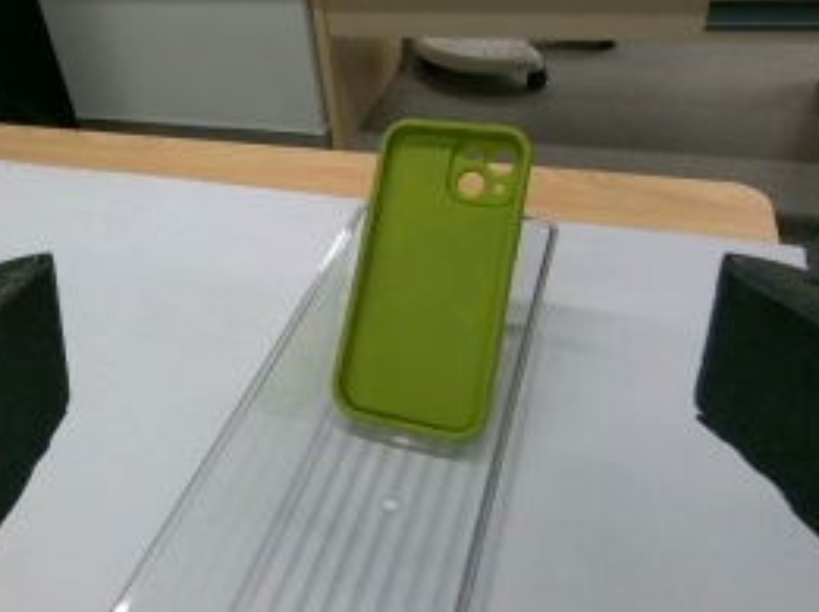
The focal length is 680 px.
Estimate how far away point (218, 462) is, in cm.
24.6
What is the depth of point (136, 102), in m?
1.909
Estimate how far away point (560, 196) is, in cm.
49.7
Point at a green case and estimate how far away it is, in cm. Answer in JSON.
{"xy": [425, 321], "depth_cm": 33.1}
